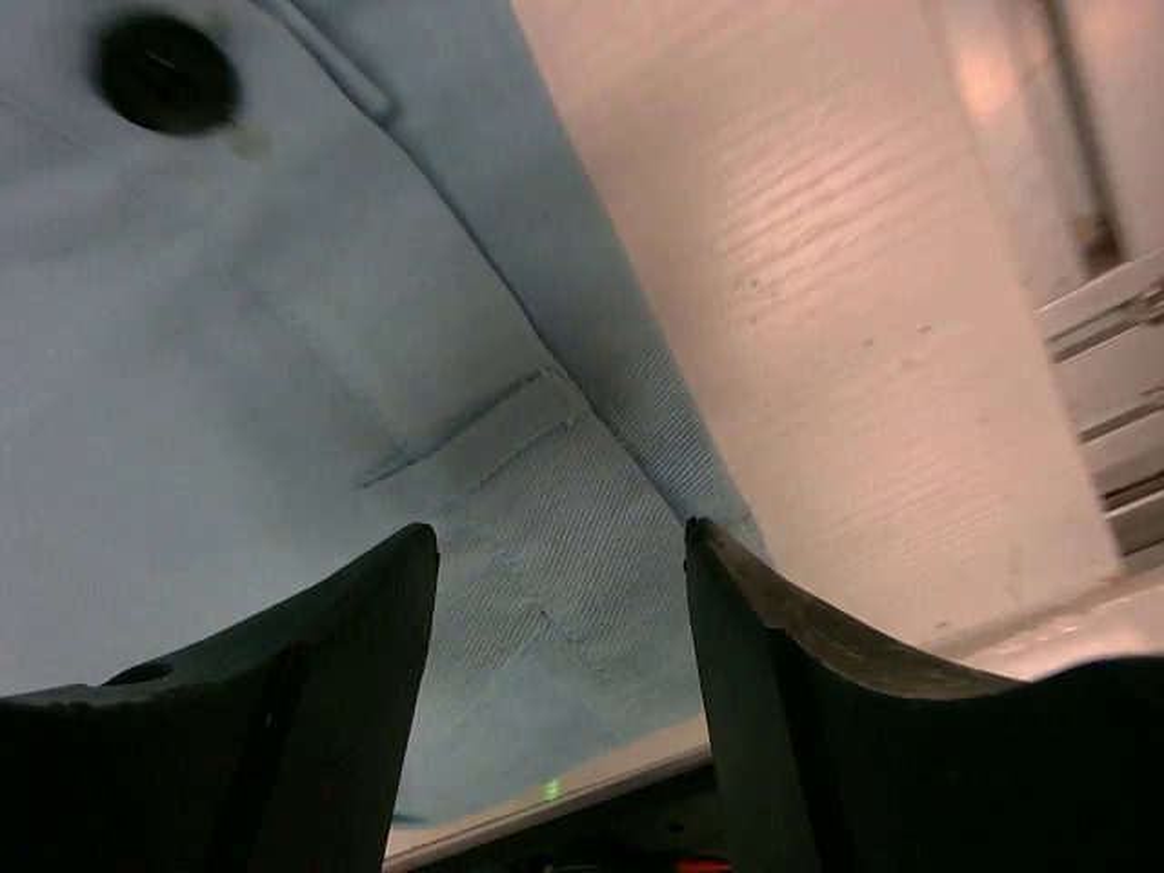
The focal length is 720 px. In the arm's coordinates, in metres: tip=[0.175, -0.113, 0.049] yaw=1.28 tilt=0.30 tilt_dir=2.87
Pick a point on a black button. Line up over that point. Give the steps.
Black button: pixel (168, 80)
Spot straight below the gripper: (564, 468)
Gap right in the image ≈ -0.067 m
Gap up in the image ≈ 0.083 m
Image right, in the arm's axes = (cos(yaw), sin(yaw)) = (cos(1.28), sin(1.28)) = (0.287, 0.958)
Image up, in the arm's axes = (-sin(yaw), cos(yaw)) = (-0.958, 0.287)
Move = gap right × image right + gap up × image up = -0.067 × (0.287, 0.958) + 0.083 × (-0.958, 0.287) = (-0.099, -0.040) m
Goal = tip + move = (0.175, -0.113) + (-0.099, -0.040) = (0.076, -0.153) m
Distance to move = √((-0.099)² + (-0.040)²) = 0.107 m
Lined up before the move (within 0.02 m)? 0.107 ≥ 0.02, so no
